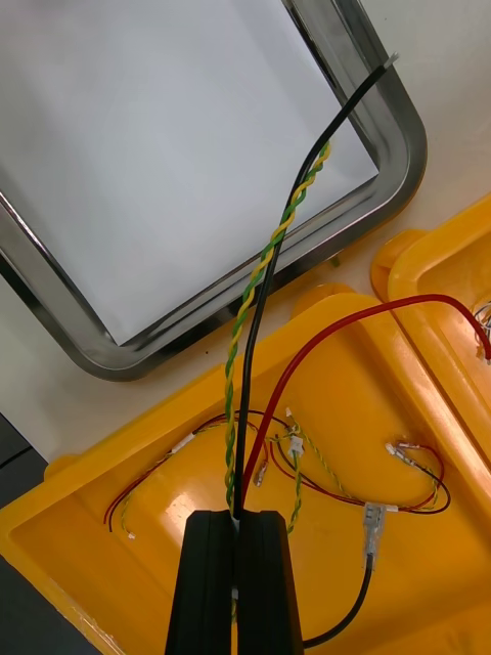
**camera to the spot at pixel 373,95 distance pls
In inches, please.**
About 8.6 in

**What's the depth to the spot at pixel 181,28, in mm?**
About 235 mm

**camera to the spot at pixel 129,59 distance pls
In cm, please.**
About 24.1 cm

